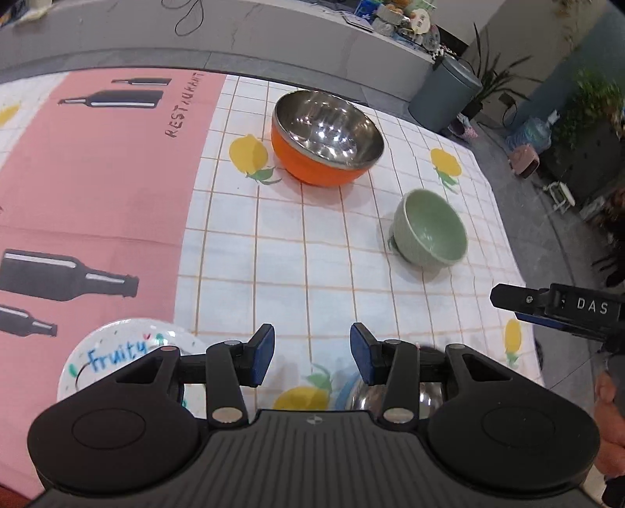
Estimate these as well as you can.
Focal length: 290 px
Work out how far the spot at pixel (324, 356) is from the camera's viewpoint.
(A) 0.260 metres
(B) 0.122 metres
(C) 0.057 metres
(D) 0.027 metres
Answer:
(A) 0.260 metres
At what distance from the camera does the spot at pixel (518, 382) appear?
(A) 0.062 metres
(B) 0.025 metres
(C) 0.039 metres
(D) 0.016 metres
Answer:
(A) 0.062 metres
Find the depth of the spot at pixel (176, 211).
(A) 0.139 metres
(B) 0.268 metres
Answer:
(B) 0.268 metres
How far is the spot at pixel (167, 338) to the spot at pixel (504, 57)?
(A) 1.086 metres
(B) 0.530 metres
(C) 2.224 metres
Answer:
(C) 2.224 metres
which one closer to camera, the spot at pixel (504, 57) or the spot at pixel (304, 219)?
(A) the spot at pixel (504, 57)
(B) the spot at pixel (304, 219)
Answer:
(B) the spot at pixel (304, 219)
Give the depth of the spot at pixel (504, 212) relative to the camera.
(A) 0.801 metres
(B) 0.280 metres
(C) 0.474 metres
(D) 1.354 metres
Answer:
(D) 1.354 metres
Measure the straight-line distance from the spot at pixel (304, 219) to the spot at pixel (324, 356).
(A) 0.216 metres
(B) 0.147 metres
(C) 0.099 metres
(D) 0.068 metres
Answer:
(B) 0.147 metres
